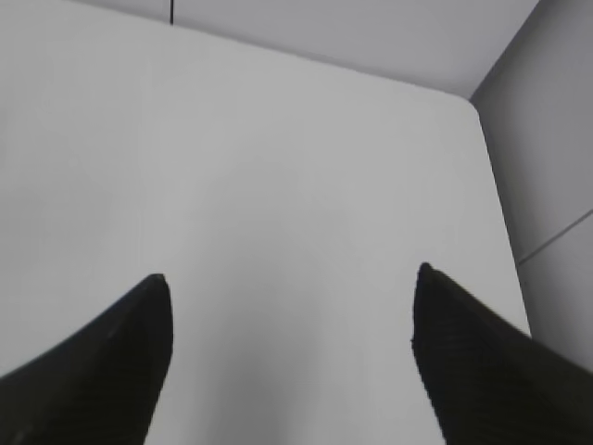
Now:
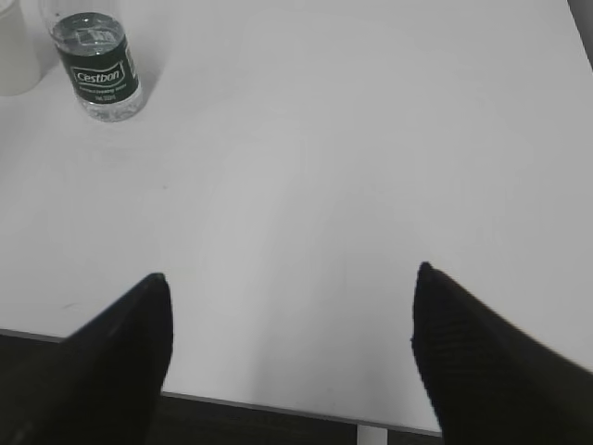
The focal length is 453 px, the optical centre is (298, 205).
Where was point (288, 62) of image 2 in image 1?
[171, 176]
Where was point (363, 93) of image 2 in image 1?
[260, 227]
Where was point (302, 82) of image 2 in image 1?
[185, 207]
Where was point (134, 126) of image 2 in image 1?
out of view
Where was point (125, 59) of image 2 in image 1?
out of view
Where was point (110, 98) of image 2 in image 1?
out of view
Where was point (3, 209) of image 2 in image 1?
out of view
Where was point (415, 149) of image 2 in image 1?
[314, 314]
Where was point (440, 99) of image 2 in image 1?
[348, 240]
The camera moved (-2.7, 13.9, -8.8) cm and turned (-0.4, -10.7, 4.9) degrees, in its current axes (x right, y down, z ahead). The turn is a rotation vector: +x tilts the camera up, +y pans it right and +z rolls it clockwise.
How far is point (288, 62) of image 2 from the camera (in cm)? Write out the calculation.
Same point in image 1: (171, 176)
Lens distortion: small
With the camera's turn undone = (171, 176) rotated by (0.4, 10.7, -4.9) degrees = (256, 181)
Disparity in y = 181 − 62 = 119 px
Pixels from centre = 181 − 205 = -24 px
Depth = (focal length × move down − pixels from centre × move ahead) / disparity = (453 × 13.9 − (-24) × (-8.8)) / 119 = (6296.7 − 211.2) / 119 = 6085.5 / 119 = 51.1 cm
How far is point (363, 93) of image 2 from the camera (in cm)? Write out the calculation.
Same point in image 1: (260, 227)
Lens distortion: small
With the camera's turn undone = (260, 227) rotated by (0.4, 10.7, -4.9) degrees = (347, 223)
Disparity in y = 223 − 93 = 130 px
Pixels from centre = 223 − 205 = 18 px
Depth = (focal length × move down − pixels from centre × move ahead) / disparity = (453 × 13.9 − 18 × (-8.8)) / 130 = (6296.7 − (-158.4)) / 130 = 6455.1 / 130 = 49.7 cm
